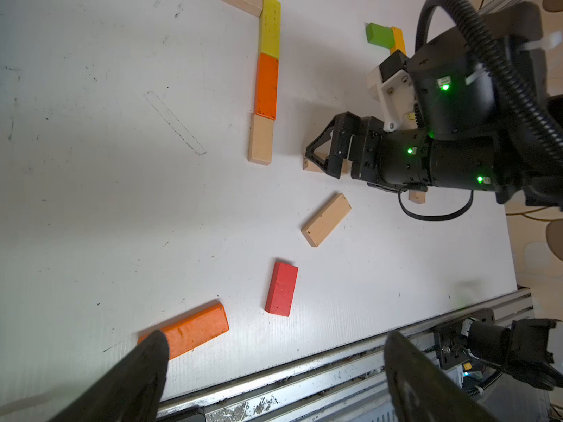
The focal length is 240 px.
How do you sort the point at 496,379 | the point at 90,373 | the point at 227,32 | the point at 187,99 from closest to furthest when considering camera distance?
the point at 90,373
the point at 187,99
the point at 227,32
the point at 496,379

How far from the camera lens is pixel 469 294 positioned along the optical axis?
1.645 feet

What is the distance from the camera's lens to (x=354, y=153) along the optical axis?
28.3cm

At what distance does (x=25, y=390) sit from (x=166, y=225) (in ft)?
0.562

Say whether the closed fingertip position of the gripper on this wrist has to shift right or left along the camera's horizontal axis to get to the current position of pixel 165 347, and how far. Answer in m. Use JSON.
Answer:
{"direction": "left", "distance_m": 0.044}

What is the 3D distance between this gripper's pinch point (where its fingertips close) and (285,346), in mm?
242

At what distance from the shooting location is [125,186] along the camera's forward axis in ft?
0.816

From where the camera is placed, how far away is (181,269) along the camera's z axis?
0.263 m

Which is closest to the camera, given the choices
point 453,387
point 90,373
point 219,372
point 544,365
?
point 453,387

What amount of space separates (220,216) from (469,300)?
0.535 m

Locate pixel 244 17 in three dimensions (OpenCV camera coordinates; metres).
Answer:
(-0.055, -0.265, 0.340)

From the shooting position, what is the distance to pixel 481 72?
0.160 meters

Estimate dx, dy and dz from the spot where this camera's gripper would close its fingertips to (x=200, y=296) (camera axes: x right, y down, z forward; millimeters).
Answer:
(-91, 42, 173)

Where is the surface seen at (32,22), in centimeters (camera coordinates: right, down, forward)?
(-25.1, -17.8, 23.0)

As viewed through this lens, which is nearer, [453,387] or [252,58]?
[453,387]

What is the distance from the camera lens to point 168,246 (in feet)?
0.853

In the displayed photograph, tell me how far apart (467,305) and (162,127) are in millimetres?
631

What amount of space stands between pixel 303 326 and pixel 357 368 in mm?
111

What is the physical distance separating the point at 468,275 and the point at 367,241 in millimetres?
290

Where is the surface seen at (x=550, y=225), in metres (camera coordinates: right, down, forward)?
(0.656, 0.033, 0.590)

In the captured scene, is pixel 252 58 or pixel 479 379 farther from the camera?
pixel 479 379

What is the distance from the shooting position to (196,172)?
0.283m

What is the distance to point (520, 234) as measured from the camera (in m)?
0.637

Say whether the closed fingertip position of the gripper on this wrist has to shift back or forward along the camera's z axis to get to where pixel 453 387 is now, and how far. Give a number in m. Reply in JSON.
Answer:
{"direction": "back", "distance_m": 0.028}

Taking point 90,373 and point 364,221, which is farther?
point 364,221

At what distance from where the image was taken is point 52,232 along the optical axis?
218mm

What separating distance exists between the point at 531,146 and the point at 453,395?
7.28 inches
